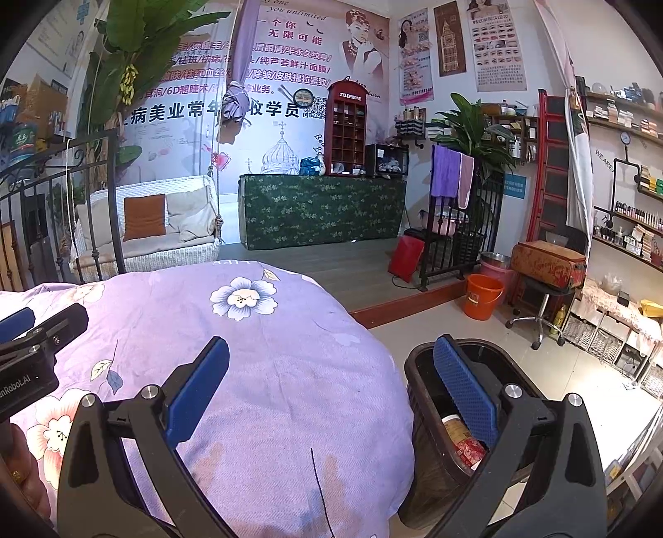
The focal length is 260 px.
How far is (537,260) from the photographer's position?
47.36 inches

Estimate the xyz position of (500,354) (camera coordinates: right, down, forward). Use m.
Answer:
(0.312, 0.162, 0.382)

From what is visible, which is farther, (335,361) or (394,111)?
(394,111)

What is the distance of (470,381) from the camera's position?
0.247ft

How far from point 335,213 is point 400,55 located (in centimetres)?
252.6

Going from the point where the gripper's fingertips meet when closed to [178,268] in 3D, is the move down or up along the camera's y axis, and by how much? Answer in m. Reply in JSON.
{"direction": "up", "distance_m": 0.035}

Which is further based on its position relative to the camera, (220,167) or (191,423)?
(220,167)

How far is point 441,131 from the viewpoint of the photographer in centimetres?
219.3

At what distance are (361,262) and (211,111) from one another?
7.233ft

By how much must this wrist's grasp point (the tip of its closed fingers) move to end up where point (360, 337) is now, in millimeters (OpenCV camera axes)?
(38, 65, 236)

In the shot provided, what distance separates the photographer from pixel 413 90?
8.260 ft

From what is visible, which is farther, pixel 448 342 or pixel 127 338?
pixel 127 338

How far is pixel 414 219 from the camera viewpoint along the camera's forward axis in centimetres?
296.6

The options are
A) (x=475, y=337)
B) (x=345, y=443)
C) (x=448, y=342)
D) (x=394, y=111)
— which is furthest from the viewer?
(x=394, y=111)

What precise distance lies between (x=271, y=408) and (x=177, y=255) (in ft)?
4.53

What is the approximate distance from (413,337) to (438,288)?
1.722 ft

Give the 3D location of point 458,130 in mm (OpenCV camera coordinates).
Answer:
(1169, -1290, 1935)

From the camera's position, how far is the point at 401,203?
118.72 inches

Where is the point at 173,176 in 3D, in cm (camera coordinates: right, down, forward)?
(-165.0, -95.0, 214.0)

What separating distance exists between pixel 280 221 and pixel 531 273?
2.18 m

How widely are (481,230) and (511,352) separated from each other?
129.0 cm

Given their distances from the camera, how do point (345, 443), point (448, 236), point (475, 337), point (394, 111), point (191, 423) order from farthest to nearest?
point (394, 111)
point (448, 236)
point (475, 337)
point (345, 443)
point (191, 423)

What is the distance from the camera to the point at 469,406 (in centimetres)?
7.2

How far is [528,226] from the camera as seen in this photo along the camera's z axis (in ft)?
5.67

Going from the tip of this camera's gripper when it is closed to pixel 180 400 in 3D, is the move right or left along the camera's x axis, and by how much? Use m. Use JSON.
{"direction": "left", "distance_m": 0.051}

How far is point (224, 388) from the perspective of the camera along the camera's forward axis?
0.26m

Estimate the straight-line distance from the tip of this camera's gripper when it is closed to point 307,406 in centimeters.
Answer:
16.0
